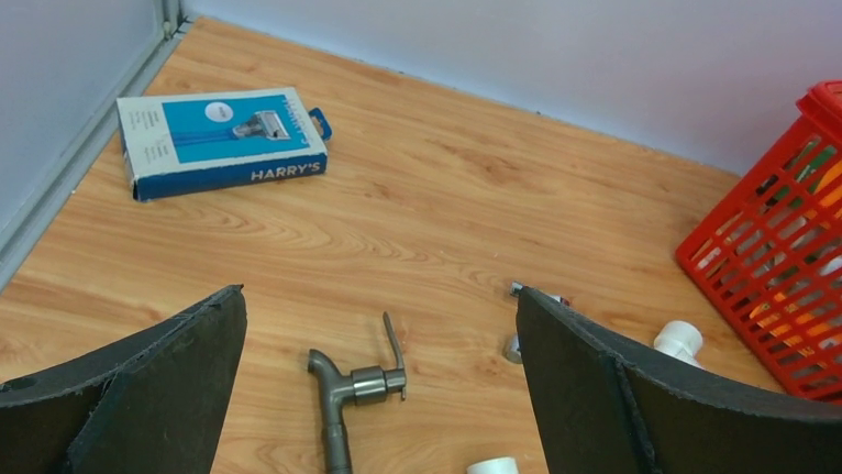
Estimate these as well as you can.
(1) Suppose the image were accidentally flipped horizontally. Would the chrome faucet then show up to the right or left of the white elbow fitting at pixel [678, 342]?
A. left
B. right
Solution: B
(2) If this photo were flipped top-to-bottom, on which side would the white elbow fitting appear, right or left?
A. left
B. right
Solution: B
